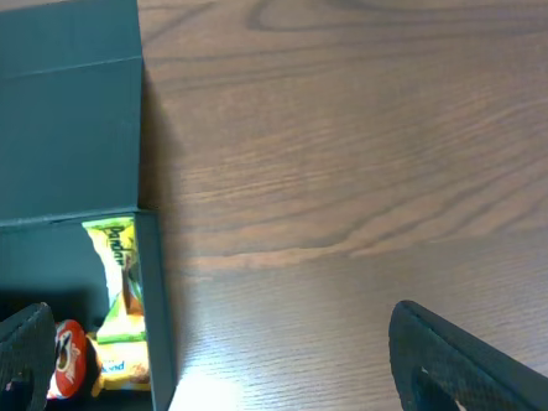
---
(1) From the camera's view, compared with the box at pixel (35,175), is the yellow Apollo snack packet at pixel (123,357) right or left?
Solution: Right
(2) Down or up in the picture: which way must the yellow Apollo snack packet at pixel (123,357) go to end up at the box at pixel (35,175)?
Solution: Up
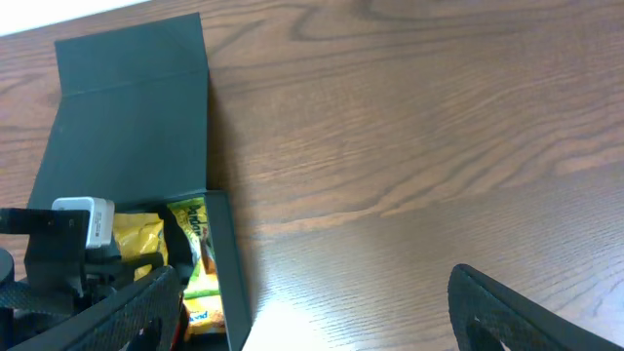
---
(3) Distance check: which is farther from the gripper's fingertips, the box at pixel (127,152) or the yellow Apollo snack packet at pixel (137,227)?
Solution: The box
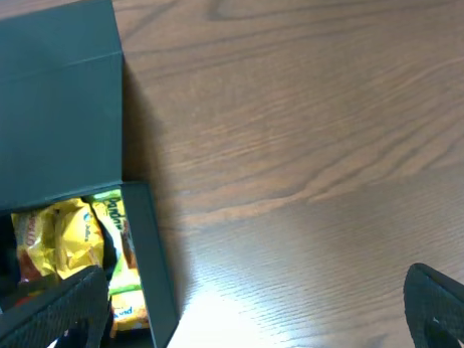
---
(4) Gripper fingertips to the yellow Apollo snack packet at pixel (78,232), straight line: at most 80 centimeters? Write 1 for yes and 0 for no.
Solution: 1
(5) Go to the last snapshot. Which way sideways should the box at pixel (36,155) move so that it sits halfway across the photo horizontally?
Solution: Right
